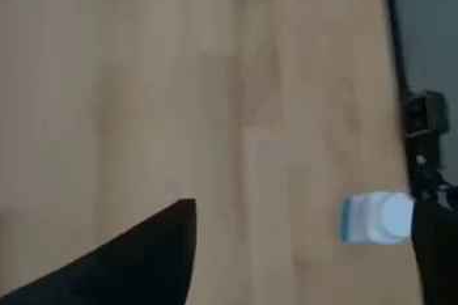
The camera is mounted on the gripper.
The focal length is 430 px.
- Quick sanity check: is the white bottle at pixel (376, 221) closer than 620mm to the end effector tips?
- yep
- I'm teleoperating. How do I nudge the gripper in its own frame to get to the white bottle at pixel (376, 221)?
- 85mm right; 141mm down; 249mm forward
